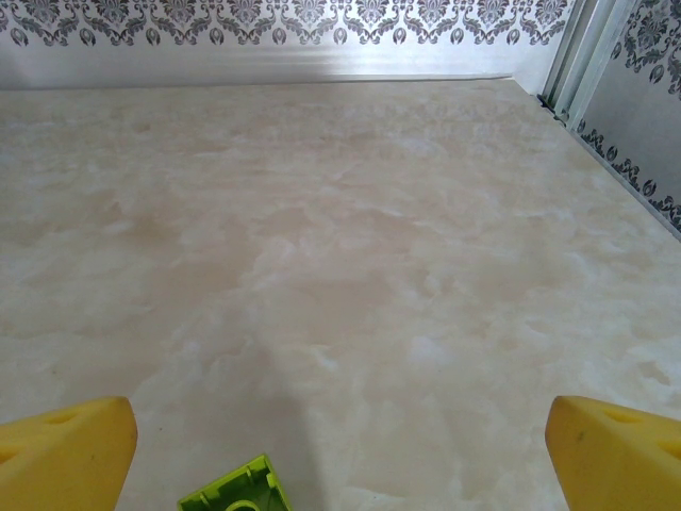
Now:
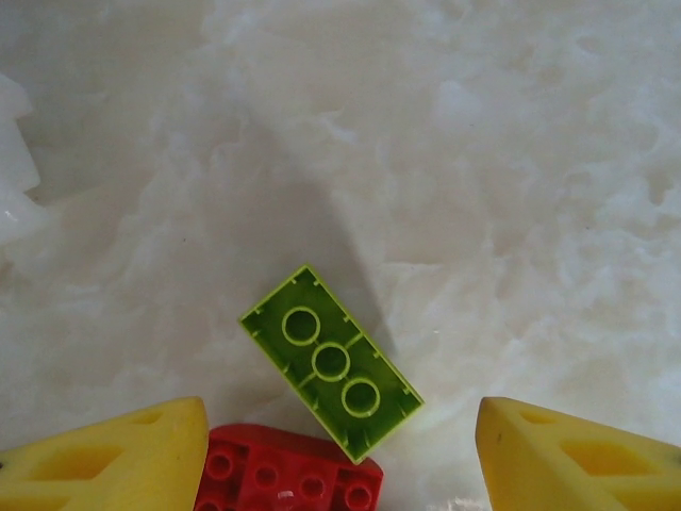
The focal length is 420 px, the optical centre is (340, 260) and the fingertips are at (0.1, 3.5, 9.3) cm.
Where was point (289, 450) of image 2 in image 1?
out of view
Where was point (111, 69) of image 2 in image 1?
[163, 293]
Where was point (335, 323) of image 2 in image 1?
out of view
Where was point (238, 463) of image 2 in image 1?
out of view
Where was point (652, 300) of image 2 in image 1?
out of view
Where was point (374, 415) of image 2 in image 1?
out of view
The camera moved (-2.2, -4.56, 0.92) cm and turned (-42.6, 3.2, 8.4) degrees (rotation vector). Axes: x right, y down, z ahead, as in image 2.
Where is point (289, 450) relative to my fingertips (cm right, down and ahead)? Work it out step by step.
Same point in image 1: out of view, so can't triangulate
Depth by eye ≈ 14.6 cm
Right of the camera = (x − centre x) × depth ÷ focal length = (289 − 340) × 14.6 ÷ 420 = -1.8 cm
Down from the camera = (y − centre y) × depth ÷ focal length = (450 − 260) × 14.6 ÷ 420 = 6.6 cm
Offset = (right, down, depth) − fingertips = (-1.8, 6.6, 14.6) − (0.1, 3.5, 9.3) = (-1.9, 3.1, 5.3) cm
Would closing now pinch that exact spot? no
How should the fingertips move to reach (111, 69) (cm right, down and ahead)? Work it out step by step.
Same point in image 1: (163, 293)
Lens distortion: small
Corrected for the turn = (163, 293) rotated by (42.6, -3.2, -8.4) degrees = (68, -32)
Parallax in y = -32 − 69 = -101 px
Pixels from centre = -32 − 260 = -292 px
Depth = (focal length × move down − pixels from centre × move ahead) ÷ parallax = (420 × (-4.56) − (-292) × 0.92) ÷ (-101) = (-1915.2 − (-268.64)) ÷ (-101) = -1646.56 ÷ (-101) = 16.3 cm
Right of the camera = (x − centre x) × depth ÷ focal length = (111 − 340) × 16.3 ÷ 420 = -8.9 cm
Down from the camera = (y − centre y) × depth ÷ focal length = (69 − 260) × 16.3 ÷ 420 = -7.4 cm
Offset = (right, down, depth) − fingertips = (-8.9, -7.4, 16.3) − (0.1, 3.5, 9.3) = (-9.0, -10.9, 7.0) cm
Would closing now pinch that exact spot? no
